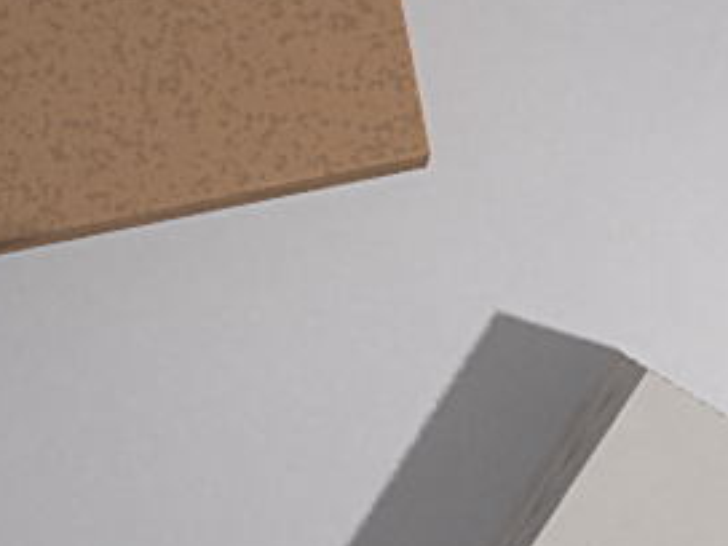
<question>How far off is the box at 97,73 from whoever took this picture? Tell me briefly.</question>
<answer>194 mm or so.</answer>
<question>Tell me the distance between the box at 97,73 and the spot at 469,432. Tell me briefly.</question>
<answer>Roughly 124 mm in a straight line.</answer>
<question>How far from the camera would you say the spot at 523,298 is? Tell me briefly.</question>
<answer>Roughly 253 mm.</answer>
